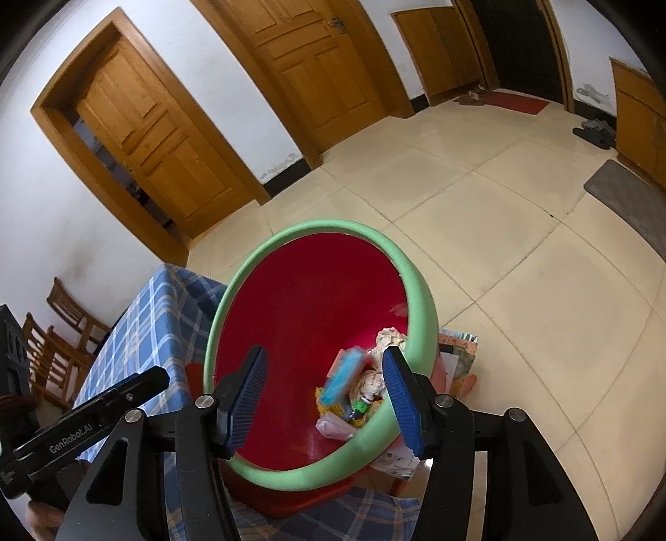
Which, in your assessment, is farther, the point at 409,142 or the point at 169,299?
the point at 409,142

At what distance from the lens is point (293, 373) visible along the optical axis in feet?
1.213

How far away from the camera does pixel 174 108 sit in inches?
48.83

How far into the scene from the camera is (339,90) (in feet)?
5.224

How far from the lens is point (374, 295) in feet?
1.080

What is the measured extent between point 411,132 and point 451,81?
0.874m

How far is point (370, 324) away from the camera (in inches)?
15.52

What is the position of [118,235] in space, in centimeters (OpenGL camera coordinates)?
(-157.5, 36.9, -144.4)

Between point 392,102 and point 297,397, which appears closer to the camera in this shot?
point 297,397

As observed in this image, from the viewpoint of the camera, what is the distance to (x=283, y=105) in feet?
4.513

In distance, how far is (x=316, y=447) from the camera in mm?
304

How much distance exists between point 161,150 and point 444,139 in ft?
6.525

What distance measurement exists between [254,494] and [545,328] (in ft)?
2.423

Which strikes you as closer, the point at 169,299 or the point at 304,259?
the point at 304,259

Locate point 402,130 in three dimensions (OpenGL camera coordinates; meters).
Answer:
(0.533, 1.101, -1.541)

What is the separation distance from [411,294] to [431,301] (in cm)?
1.7

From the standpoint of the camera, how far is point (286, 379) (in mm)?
357

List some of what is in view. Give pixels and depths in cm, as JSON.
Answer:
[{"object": "medicine box", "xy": [344, 377], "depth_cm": 35.6}, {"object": "bin", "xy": [334, 224], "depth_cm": 23.7}]
